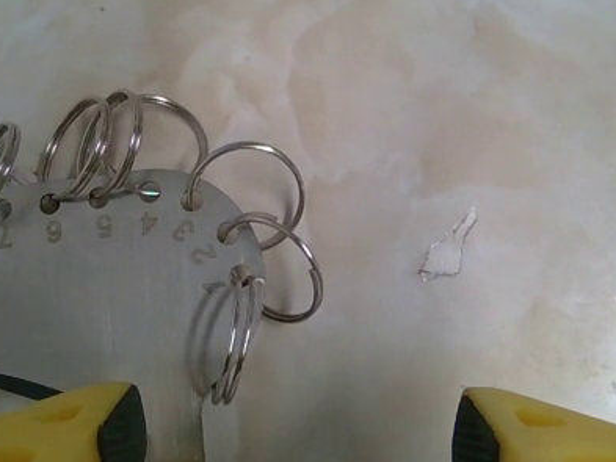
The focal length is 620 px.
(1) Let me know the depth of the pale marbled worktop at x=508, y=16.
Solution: 132 mm
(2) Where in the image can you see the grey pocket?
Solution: The camera can't see the grey pocket from here.
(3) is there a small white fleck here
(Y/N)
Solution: Y
